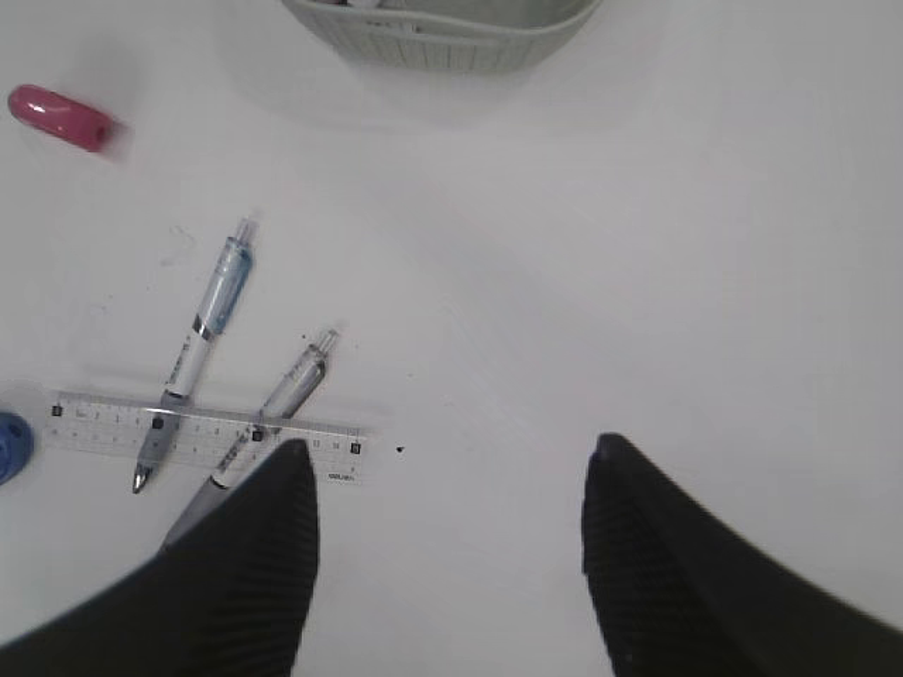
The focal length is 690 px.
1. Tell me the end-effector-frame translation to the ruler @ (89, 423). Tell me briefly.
Shift 7.0 inches left, 4.9 inches down and 8.0 inches forward.
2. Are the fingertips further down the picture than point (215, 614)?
No.
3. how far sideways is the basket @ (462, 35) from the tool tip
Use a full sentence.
Centering the tool tip on the basket calls for a sideways translation of 0.4 inches right.
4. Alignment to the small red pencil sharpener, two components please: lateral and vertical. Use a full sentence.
In the plane perpendicular to the gripper's axis, the tool must move to align with the small red pencil sharpener by 7.3 inches left and 1.0 inches up.
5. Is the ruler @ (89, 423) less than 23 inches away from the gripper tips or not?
yes
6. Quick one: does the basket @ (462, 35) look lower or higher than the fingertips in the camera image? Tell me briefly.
The basket @ (462, 35) is higher in the camera image.
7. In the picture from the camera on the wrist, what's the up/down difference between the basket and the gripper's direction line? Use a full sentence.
In the gripper's frame, the basket sits relative to its pointing line, up or down, at 2.3 inches up.
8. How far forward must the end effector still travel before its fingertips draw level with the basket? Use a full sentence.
Measured along the approach axis, the fingertips are short of the basket by 7.8 inches.
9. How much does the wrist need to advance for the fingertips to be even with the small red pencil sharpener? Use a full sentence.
Along the gripper's pointing direction, the small red pencil sharpener lies ahead of the fingertips by 9.4 inches.
